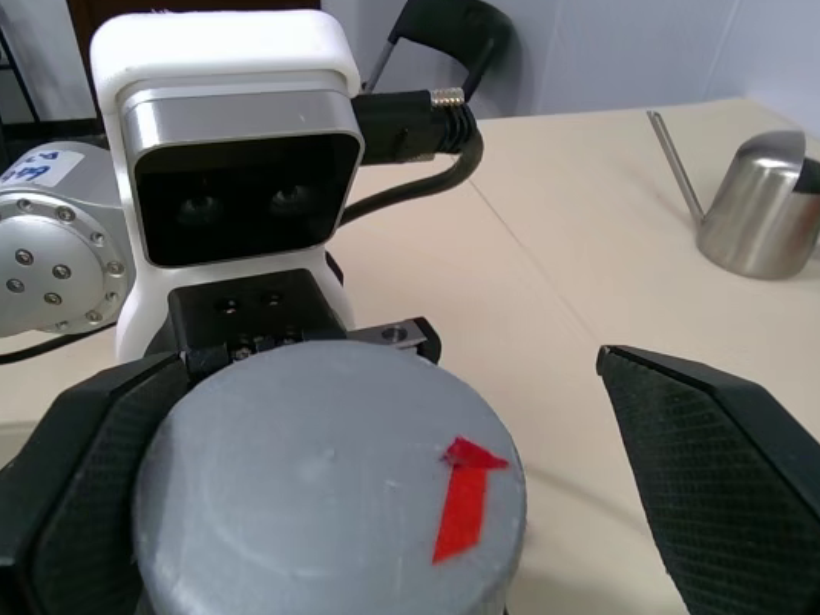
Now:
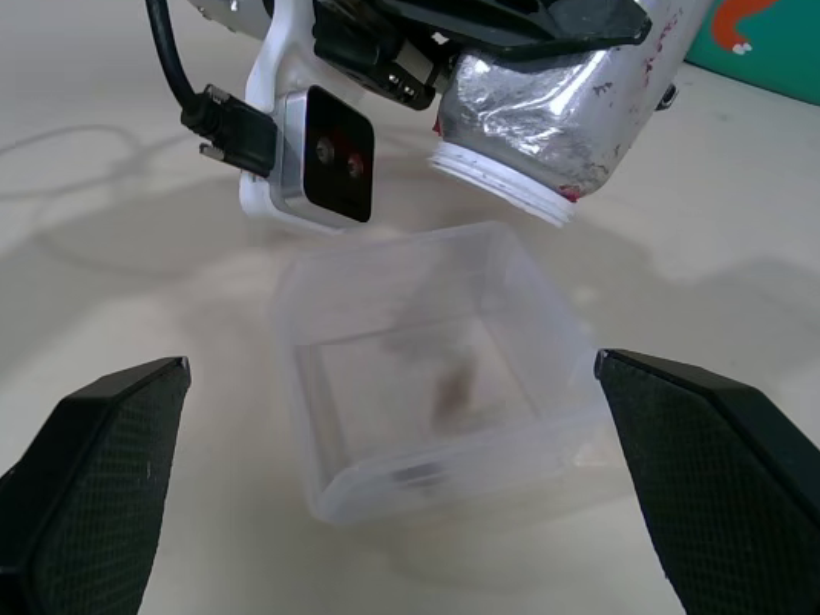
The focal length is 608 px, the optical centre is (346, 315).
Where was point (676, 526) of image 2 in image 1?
on the gripper
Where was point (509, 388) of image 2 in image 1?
out of view
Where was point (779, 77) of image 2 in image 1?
out of view
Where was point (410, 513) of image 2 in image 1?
out of view
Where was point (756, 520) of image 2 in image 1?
on the gripper
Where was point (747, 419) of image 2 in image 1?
on the gripper
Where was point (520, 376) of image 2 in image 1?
out of view
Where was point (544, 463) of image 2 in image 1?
out of view
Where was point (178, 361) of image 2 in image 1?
on the gripper
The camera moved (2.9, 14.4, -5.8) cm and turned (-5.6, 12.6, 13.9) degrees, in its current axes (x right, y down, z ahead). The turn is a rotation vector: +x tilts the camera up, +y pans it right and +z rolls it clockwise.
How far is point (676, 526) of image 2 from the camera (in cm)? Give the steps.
Same point in image 1: it moves with the camera, so can't triangulate
Depth by eye: about 7.9 cm
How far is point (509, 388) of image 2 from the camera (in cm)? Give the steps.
Same point in image 1: out of view, so can't triangulate
Depth by eye: about 25.9 cm
